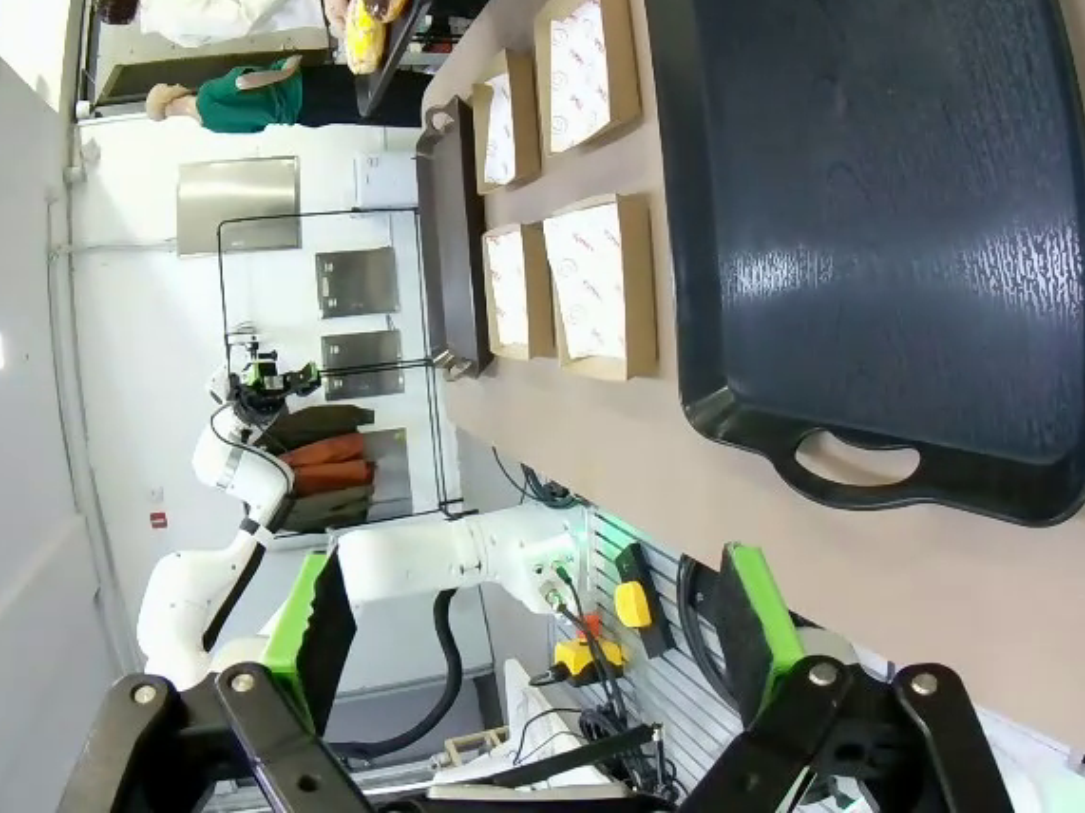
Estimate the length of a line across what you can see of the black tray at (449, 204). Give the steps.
Physical span: about 40.0 cm
Edge pixels: (445, 105), (459, 373)
Span in pixels = sqrt((459 - 445)^2 + (373 - 105)^2) = 268 px
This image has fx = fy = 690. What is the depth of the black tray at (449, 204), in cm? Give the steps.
Distance = focal length * physical span / span in pixels = 690 * 40.0 / 268 = 103.0 cm
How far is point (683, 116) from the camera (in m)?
0.42
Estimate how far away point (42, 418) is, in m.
2.90
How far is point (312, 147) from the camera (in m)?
3.74
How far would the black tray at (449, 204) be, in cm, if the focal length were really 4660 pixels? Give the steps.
Distance = focal length * physical span / span in pixels = 4660 * 40.0 / 268 = 695.5 cm
